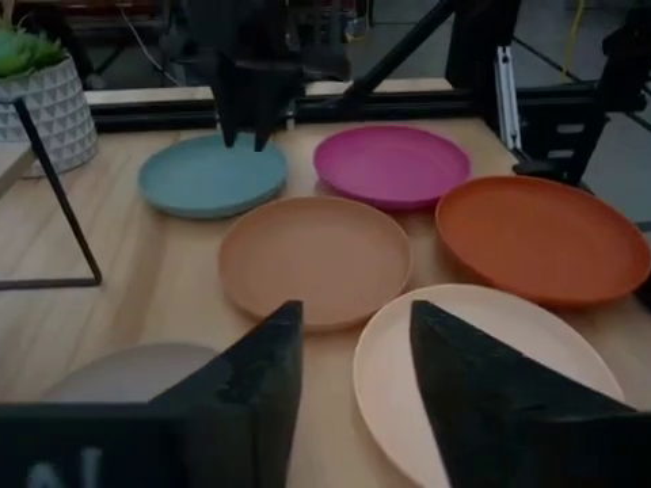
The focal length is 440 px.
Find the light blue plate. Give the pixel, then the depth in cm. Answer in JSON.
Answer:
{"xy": [213, 176], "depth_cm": 56.5}

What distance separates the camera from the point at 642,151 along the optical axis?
8.380 ft

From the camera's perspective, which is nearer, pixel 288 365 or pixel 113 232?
pixel 288 365

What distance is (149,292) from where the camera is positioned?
41.0 centimetres

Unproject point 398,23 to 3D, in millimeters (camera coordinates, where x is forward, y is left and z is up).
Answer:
(4064, -670, 2038)

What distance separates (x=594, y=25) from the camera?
3788 millimetres

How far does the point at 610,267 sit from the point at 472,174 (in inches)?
8.54

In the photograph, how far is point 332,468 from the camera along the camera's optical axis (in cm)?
28.1

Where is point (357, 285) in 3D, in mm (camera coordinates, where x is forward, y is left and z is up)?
(412, -30, -39)

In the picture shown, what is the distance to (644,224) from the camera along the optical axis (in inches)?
78.40

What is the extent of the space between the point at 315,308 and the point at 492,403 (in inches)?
12.86

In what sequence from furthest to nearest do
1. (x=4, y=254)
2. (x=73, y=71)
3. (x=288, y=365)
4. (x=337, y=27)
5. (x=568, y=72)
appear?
(x=337, y=27), (x=568, y=72), (x=73, y=71), (x=4, y=254), (x=288, y=365)

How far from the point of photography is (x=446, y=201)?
486 mm

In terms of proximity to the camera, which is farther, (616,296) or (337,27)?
(337,27)

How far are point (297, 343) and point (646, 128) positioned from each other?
336.7cm

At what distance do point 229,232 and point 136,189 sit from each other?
0.187m

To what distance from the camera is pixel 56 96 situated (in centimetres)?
54.1

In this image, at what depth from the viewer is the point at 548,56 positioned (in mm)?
3236
